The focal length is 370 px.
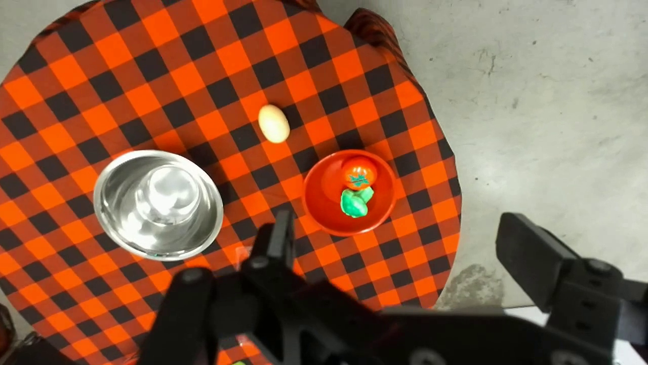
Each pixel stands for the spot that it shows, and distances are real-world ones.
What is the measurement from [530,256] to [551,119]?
1520mm

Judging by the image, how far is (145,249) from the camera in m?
0.617

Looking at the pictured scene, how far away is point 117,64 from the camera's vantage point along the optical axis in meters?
0.567

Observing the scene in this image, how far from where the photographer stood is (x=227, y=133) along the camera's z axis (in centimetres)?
62.4

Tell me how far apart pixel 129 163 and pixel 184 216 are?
0.426ft

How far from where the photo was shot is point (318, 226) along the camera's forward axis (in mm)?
641

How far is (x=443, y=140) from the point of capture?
0.649m

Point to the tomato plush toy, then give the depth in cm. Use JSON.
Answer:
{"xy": [360, 172], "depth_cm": 62.8}

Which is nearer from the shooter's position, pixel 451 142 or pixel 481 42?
pixel 481 42

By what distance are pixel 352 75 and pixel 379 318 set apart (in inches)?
21.60

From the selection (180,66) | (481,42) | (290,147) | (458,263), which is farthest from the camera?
(458,263)

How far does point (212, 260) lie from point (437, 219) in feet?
1.453

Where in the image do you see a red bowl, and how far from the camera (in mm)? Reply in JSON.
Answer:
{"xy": [324, 215], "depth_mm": 656}

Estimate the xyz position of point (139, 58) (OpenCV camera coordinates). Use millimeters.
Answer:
(-282, -191, 567)

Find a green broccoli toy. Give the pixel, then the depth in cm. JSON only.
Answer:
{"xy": [354, 203], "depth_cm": 63.6}

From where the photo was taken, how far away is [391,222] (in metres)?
0.705

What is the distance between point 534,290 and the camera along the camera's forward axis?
134 mm

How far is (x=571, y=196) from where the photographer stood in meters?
1.551

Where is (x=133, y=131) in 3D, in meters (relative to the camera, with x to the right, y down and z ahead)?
(-0.315, -0.086, 0.613)

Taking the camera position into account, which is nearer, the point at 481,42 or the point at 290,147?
the point at 290,147
